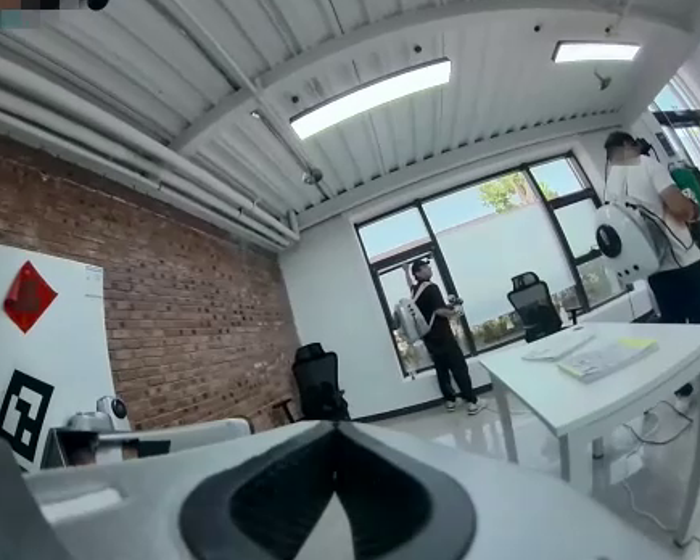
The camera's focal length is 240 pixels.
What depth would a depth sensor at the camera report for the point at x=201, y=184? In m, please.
~1.86 m

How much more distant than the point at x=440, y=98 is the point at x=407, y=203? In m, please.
~1.30 m

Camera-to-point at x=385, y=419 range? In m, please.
~2.67 m

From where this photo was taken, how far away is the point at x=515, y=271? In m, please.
~2.87 m

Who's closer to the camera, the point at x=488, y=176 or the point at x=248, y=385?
the point at x=248, y=385

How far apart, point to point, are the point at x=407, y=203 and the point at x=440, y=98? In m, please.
~1.48 m

